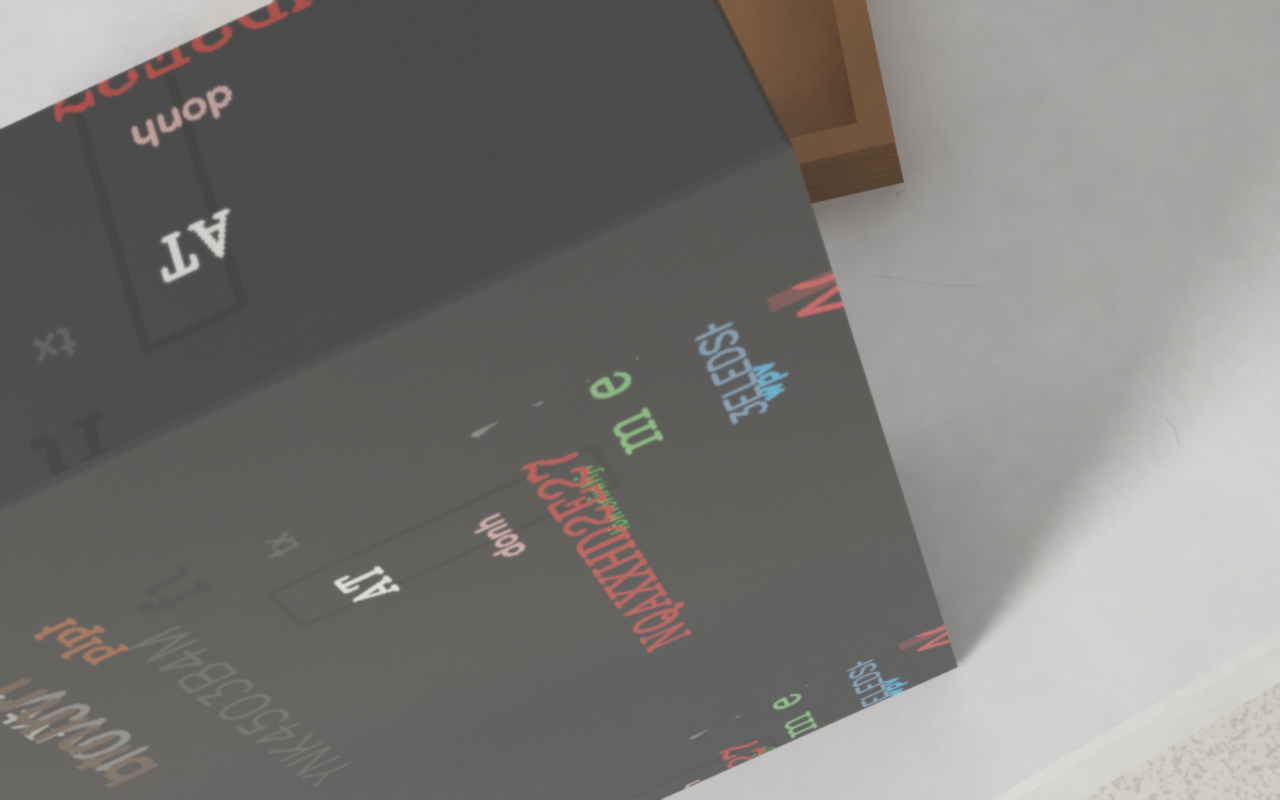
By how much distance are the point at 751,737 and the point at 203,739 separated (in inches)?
5.15

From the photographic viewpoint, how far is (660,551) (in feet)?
1.15

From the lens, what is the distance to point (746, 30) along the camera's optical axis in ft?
1.74

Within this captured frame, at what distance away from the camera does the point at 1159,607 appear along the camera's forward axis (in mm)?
443

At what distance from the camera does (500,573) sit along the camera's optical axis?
33.7 cm

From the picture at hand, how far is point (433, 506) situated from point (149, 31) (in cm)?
31.0

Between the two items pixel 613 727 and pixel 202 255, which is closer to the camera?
pixel 202 255

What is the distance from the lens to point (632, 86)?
27.8 centimetres

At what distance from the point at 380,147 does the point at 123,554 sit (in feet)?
0.22

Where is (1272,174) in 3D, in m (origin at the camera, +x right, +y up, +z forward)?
(0.144, 0.051, 0.480)

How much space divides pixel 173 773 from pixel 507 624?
62mm

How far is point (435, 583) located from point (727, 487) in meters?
0.05

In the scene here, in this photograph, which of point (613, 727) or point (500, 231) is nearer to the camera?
point (500, 231)

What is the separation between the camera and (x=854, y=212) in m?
0.50

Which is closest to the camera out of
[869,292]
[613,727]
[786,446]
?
[786,446]

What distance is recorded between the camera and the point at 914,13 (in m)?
0.52

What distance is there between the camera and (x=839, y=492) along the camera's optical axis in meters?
0.36

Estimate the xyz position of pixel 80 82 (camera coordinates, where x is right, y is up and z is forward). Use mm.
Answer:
(-153, 87, 578)

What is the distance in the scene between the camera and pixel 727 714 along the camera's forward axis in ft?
1.39

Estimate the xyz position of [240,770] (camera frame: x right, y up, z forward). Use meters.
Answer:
(-0.069, -0.064, 0.363)

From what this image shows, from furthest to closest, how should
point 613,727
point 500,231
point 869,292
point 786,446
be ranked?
point 869,292
point 613,727
point 786,446
point 500,231

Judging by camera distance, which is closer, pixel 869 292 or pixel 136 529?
pixel 136 529

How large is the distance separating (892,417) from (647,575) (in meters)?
0.13
